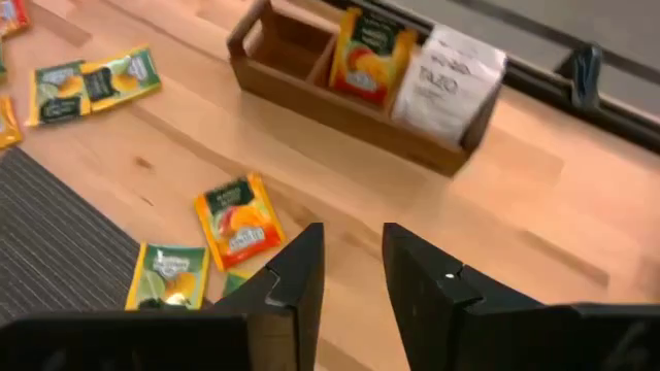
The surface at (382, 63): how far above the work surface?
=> Its height is 4.9cm.
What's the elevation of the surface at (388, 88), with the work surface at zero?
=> It's 2.9cm up.
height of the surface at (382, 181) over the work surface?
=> Its height is 0.0cm.
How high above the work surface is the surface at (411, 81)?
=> Its height is 6.4cm.
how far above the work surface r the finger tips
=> The drop is 19.8cm.
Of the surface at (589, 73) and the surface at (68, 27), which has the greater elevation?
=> It's the surface at (589, 73).
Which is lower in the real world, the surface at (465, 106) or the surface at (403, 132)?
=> The surface at (403, 132) is lower.
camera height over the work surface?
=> It's 30.7cm up.
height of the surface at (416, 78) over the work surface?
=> Its height is 6.7cm.
